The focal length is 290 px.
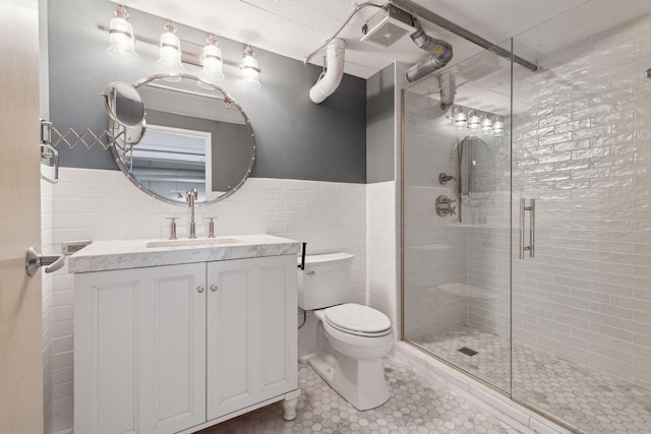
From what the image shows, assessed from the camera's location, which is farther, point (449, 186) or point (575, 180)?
point (449, 186)

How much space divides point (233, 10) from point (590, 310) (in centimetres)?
297

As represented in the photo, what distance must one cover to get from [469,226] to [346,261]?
1.12m

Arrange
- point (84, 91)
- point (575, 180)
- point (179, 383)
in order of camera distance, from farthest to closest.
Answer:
point (575, 180) > point (84, 91) > point (179, 383)

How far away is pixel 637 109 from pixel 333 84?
5.94ft

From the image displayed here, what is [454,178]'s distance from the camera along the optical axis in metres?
2.44

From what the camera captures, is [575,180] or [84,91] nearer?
[84,91]

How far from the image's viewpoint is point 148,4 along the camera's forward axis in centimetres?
166

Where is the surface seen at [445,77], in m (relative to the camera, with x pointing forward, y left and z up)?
(2.26, -0.92, 1.07)

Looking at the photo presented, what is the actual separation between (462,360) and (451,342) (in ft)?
0.76

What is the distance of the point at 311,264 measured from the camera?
1981mm

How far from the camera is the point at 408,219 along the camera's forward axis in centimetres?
238

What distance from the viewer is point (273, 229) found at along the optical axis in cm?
213

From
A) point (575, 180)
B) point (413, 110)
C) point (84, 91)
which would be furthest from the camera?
point (413, 110)

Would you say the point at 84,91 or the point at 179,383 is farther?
the point at 84,91

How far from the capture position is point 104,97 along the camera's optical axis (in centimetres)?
143

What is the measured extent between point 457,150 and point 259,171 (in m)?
1.61

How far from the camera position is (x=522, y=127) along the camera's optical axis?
2193 mm

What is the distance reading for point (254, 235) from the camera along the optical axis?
6.61 feet

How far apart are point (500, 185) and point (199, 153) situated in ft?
7.15

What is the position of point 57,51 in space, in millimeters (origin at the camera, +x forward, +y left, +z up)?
(1511, 1384, 856)

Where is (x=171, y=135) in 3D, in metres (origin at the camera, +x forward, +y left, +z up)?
(1.79, 0.94, 0.50)

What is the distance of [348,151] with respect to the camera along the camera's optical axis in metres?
2.50
